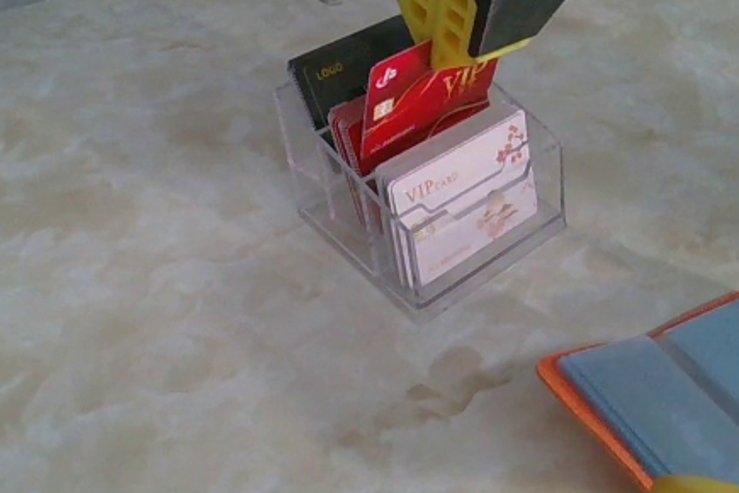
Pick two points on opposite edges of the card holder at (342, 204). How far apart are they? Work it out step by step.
True size ≈ 14.3 cm
Edges: (295, 201), (563, 204)
Apparent size = √((563 − 295)² + (204 − 201)²) = 268 px
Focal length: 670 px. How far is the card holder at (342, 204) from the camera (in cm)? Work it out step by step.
Depth = focal length × true size ÷ apparent size = 670 × 14.3 ÷ 268 = 35.8 cm
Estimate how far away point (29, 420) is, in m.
0.278
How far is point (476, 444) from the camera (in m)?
0.268
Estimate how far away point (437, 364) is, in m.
0.293
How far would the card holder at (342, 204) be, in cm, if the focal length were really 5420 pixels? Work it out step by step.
Depth = focal length × true size ÷ apparent size = 5420 × 14.3 ÷ 268 = 289.2 cm
